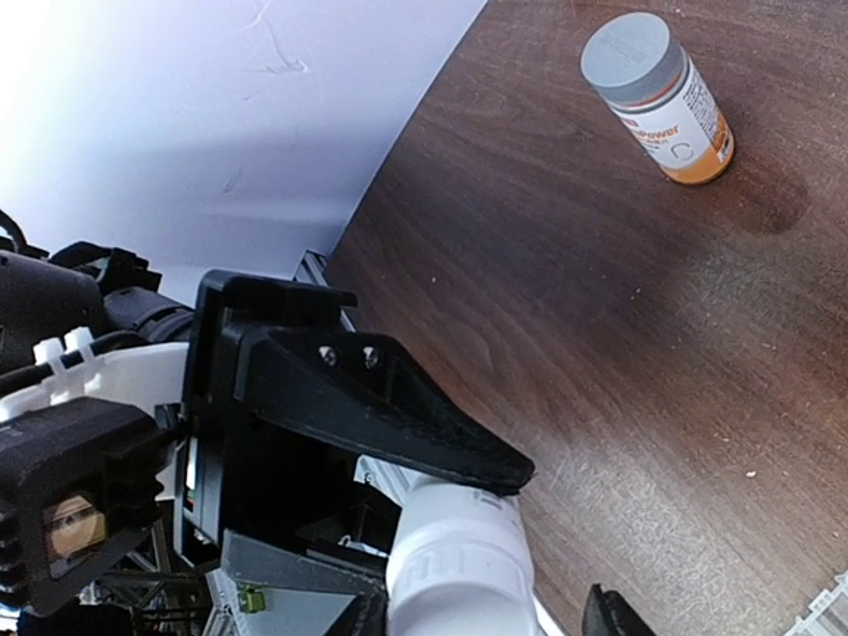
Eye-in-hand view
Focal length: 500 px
1. In a depth map from this camera where larger values mean farther, would the white bottle @ 460,570 have a larger value than the cap @ 633,58?
no
2. Would the cap @ 633,58 mostly fit inside a crop of the image's left half?
no
3. Picture this frame reflected across its horizontal center line. On which side of the white bottle @ 460,570, right or left, does the cap @ 633,58 land?
right
4. In a camera frame with z pointing forward, is the z-offset from the white bottle @ 460,570 to the cap @ 633,58 positive or negative?
positive
